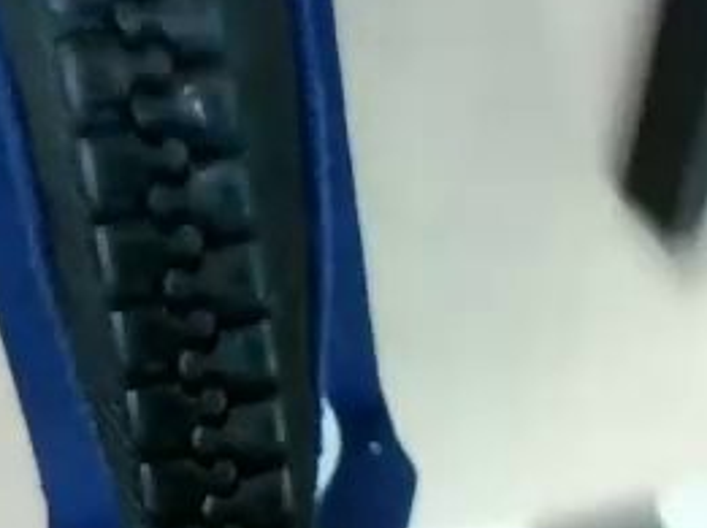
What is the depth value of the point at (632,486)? Maybe 31.4 cm.
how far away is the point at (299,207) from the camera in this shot About 8.3 cm from the camera.
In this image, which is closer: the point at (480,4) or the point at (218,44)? The point at (218,44) is in front.
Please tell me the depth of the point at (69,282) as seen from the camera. Roughly 8.1 cm from the viewpoint.
